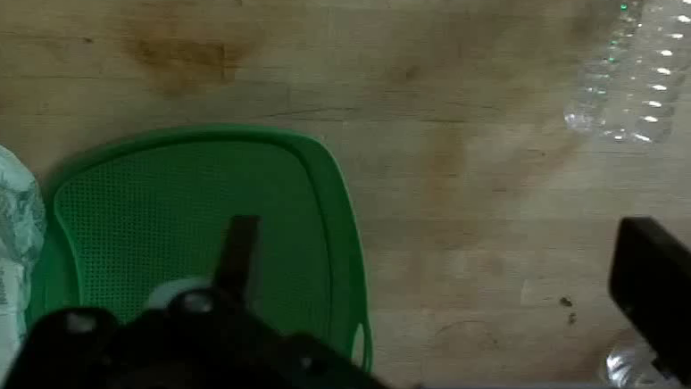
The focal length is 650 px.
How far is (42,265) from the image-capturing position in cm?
40.6

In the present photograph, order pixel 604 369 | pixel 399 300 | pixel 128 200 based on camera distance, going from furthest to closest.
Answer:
pixel 604 369 → pixel 399 300 → pixel 128 200

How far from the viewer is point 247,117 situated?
40.7cm

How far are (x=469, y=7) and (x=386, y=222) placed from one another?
151mm

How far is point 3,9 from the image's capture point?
1.170ft

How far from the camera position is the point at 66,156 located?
1.294ft

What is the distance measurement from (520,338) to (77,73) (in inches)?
14.47

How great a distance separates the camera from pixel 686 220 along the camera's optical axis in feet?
1.63

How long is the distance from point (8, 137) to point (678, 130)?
44.2 cm

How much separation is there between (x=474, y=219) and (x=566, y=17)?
14.7cm

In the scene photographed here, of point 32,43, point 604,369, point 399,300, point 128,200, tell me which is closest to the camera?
point 32,43

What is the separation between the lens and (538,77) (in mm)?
432

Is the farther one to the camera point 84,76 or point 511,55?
point 511,55

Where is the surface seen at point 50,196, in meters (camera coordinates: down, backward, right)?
(0.001, -0.397, -0.183)

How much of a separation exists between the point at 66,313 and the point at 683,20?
431mm

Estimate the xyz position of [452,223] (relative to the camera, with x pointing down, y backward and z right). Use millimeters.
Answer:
(20, -463, 74)

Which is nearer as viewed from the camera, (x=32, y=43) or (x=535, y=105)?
(x=32, y=43)

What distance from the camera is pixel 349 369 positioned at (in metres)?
0.09

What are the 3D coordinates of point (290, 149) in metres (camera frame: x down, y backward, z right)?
(-0.028, -0.398, -0.034)

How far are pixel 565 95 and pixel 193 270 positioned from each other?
271 mm

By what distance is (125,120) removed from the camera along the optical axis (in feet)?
1.29

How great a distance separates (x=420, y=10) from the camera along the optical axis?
40.1 cm

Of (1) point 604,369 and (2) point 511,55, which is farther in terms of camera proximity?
(1) point 604,369
